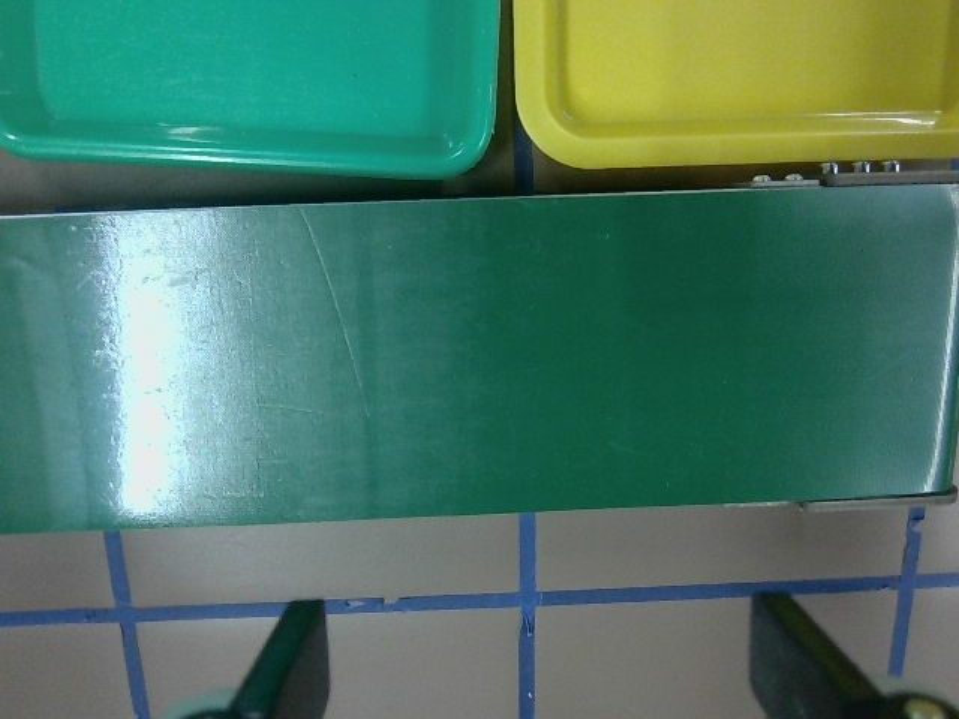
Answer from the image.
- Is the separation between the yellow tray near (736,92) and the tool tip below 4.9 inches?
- No.
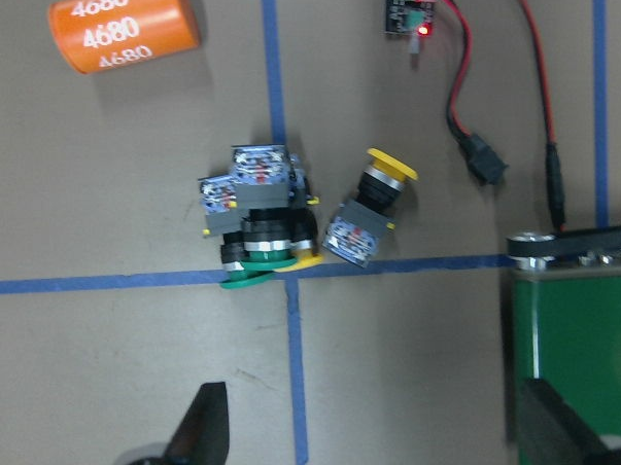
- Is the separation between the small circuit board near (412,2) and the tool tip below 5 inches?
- No.
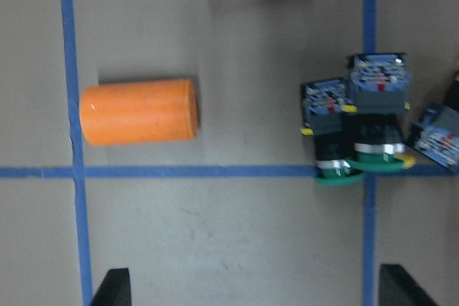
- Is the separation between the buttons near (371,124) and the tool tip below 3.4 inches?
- No.
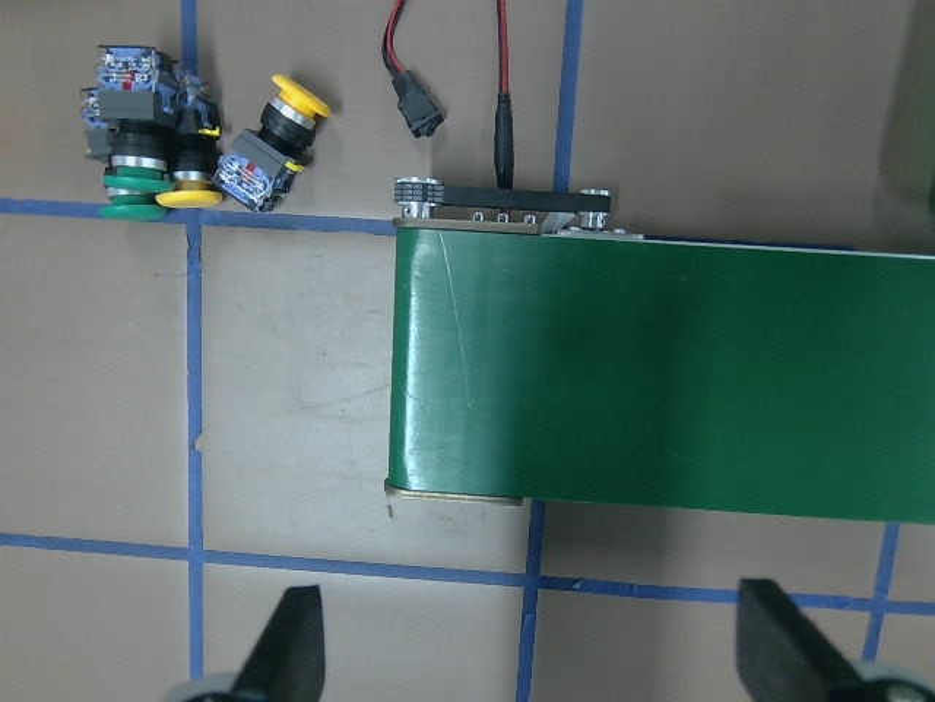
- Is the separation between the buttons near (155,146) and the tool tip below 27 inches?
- Yes.
